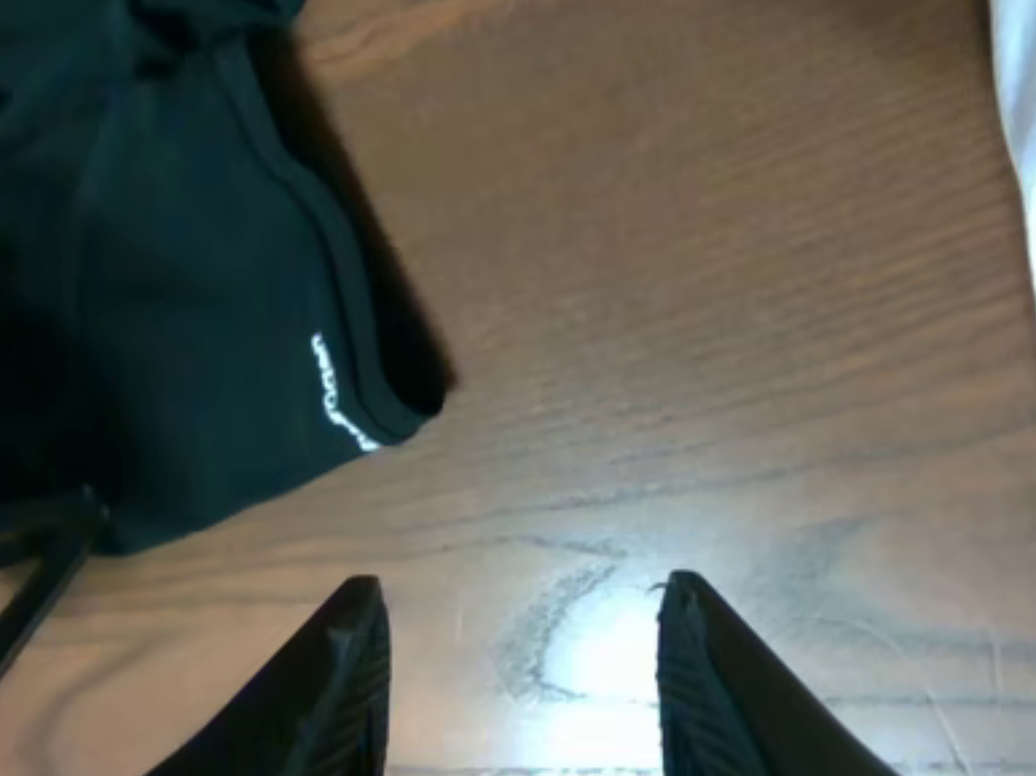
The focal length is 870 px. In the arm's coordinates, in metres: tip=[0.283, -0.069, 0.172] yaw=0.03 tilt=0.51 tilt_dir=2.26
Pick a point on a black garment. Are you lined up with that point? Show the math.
Black garment: at (25, 272)
Where the gripper would land: (716, 417)
Error right in the image ≈ -0.271 m
Error up in the image ≈ 0.045 m
Image right, in the arm's axes = (cos(yaw), sin(yaw)) = (cos(0.03), sin(0.03)) = (1.000, 0.030)
Image up, in the arm's axes = (-sin(yaw), cos(yaw)) = (-0.030, 1.000)
Move = error right × image right + error up × image up = -0.271 × (1.000, 0.030) + 0.045 × (-0.030, 1.000) = (-0.272, 0.037) m
Goal = tip + move = (0.283, -0.069) + (-0.272, 0.037) = (0.011, -0.032) m
Length of the move = √((-0.272)² + 0.037²) = 0.275 m
Lined up (within 0.02 m)? 0.275 ≥ 0.02, so no
